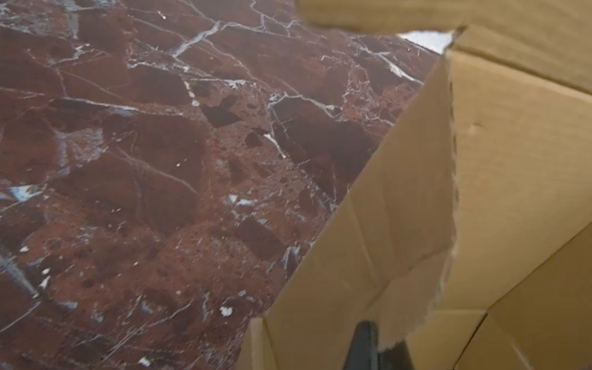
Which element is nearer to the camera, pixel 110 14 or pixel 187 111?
pixel 187 111

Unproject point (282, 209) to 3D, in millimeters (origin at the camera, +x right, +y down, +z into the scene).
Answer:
(-7, 15, 290)

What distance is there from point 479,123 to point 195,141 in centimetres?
24.3

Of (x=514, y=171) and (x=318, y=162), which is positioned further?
(x=318, y=162)

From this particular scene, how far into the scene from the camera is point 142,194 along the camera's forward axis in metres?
0.265

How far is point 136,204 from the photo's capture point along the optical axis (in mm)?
261

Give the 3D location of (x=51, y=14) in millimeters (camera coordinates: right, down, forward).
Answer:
(-186, -129, 331)

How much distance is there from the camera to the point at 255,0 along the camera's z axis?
457mm

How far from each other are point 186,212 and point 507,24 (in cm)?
23.8

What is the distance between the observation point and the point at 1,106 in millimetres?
272

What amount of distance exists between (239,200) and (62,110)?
0.126m

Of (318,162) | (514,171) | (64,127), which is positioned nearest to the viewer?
(514,171)

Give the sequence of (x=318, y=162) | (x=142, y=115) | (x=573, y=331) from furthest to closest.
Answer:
(x=318, y=162), (x=142, y=115), (x=573, y=331)

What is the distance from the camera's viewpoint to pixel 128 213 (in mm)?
256

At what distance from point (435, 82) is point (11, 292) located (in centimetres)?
22.1

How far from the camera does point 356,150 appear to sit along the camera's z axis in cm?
35.8

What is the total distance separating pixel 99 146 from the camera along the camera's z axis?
10.85 inches

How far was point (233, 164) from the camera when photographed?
30.1cm

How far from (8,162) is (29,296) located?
0.079m

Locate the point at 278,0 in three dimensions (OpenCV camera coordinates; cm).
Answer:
(-2.0, -22.2, 47.5)

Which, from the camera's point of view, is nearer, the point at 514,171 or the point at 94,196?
the point at 514,171

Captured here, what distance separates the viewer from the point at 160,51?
0.348 metres

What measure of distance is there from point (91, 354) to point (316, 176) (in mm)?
173
